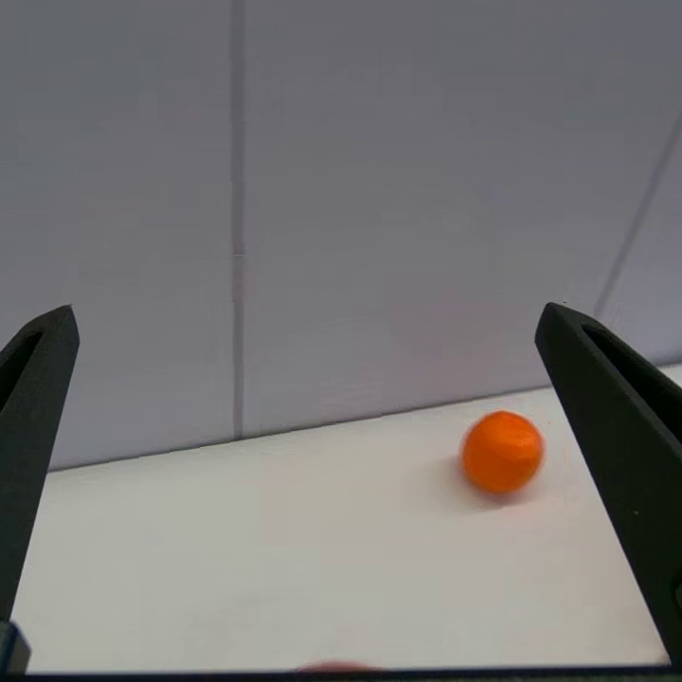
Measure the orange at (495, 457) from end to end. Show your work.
True size ≈ 7.7 cm
Edge pixels: (472, 482), (530, 423)
Size in pixels = √((530 − 472)² + (482 − 423)²) = 83 px
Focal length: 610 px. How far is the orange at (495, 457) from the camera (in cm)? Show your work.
Depth = focal length × true size ÷ size in pixels = 610 × 7.7 ÷ 83 = 56.6 cm
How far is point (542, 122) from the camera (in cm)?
48.1
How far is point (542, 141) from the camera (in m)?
0.494
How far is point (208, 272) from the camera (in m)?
0.489
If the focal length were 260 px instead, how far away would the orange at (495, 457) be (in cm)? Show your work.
Depth = focal length × true size ÷ size in pixels = 260 × 7.7 ÷ 83 = 24.1 cm
